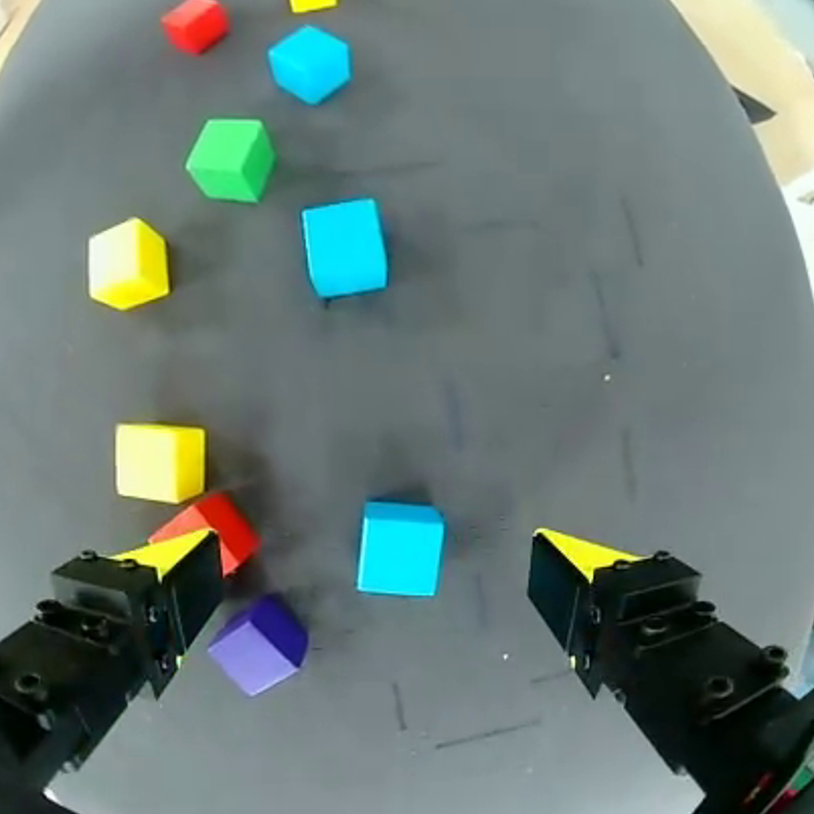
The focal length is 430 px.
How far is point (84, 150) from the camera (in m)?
0.191
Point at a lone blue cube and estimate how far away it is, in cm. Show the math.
Pixel: (401, 549)
Endpoints: (361, 545), (442, 553)
Size in the image = √((442 - 361)² + (553 - 545)²) = 81 px
Real size ≈ 3.0 cm
Depth = focal length × real size / size in the image = 430 × 3.0 / 81 = 15.9 cm
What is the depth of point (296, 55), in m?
0.166
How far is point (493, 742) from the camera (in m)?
0.170
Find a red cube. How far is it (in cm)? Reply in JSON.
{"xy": [229, 527], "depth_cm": 16.2}
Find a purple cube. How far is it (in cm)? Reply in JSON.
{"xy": [260, 644], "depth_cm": 14.4}
